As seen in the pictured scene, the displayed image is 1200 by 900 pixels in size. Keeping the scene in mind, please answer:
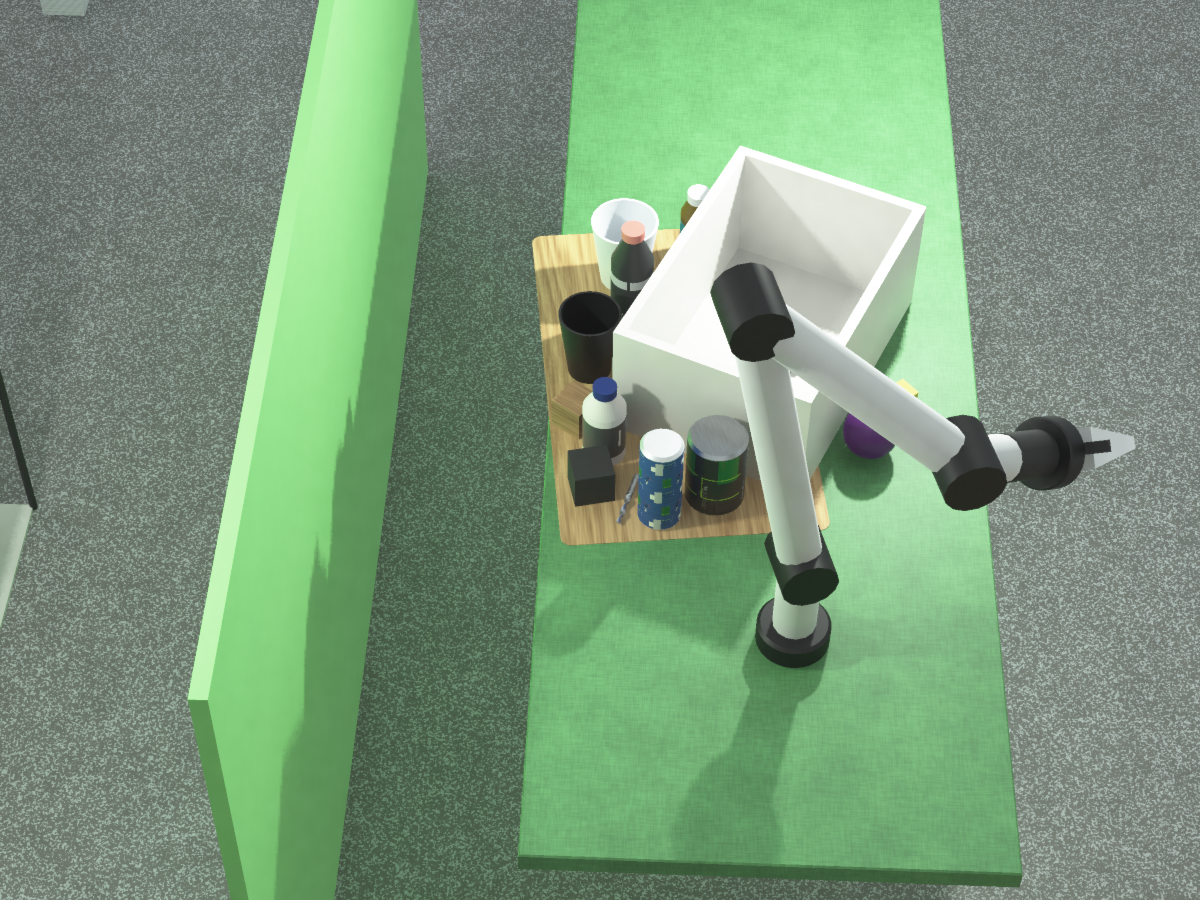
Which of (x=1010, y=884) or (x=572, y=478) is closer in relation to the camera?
(x=1010, y=884)

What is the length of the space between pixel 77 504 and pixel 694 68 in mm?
1273

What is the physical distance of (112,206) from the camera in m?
4.31

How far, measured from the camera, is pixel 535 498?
12.625 feet

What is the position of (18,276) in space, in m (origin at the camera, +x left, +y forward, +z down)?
(1.052, 4.183, -0.314)

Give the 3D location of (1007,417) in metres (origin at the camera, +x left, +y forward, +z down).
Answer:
(-0.701, 3.978, -0.056)

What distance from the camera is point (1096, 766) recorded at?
350.8 cm

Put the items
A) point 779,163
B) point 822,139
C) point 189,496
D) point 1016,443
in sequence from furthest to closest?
point 189,496
point 822,139
point 779,163
point 1016,443

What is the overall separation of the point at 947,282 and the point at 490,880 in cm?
109.0

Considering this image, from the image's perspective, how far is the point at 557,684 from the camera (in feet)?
8.74

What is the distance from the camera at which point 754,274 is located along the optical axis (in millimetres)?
2262

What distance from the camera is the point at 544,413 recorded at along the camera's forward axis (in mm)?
3974

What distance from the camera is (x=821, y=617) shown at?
2689mm

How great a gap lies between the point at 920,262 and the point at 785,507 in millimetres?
761

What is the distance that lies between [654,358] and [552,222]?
152.9 centimetres

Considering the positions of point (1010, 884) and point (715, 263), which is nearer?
point (1010, 884)

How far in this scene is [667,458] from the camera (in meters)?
2.72

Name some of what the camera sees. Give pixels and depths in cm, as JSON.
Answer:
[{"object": "cube", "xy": [591, 475], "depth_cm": 280.8}, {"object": "can", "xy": [660, 479], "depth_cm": 274.1}]
